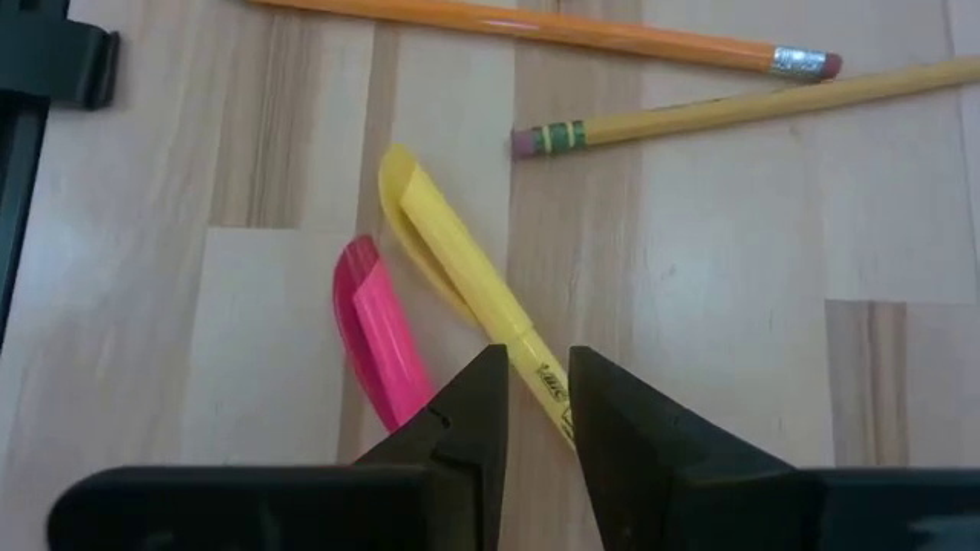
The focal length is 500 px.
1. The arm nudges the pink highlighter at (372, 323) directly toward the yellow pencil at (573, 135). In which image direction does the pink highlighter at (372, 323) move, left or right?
right
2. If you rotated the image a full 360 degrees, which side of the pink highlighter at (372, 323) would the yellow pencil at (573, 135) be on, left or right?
right
